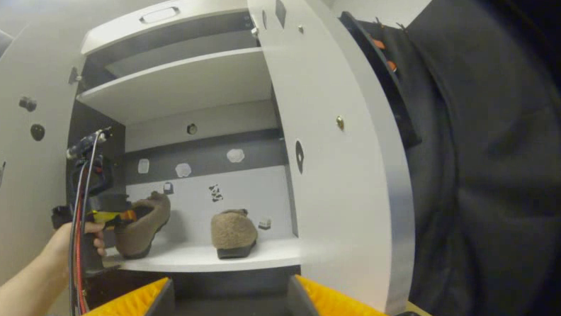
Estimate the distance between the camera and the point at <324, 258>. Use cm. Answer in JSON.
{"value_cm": 19.7}
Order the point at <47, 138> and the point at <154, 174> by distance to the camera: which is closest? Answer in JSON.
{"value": "point at <47, 138>"}
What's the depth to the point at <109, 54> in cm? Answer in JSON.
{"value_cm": 46.0}
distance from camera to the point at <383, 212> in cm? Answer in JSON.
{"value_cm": 10.1}
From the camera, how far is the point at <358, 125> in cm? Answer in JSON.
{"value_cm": 12.1}
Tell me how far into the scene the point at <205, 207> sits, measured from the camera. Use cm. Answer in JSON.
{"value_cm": 60.0}
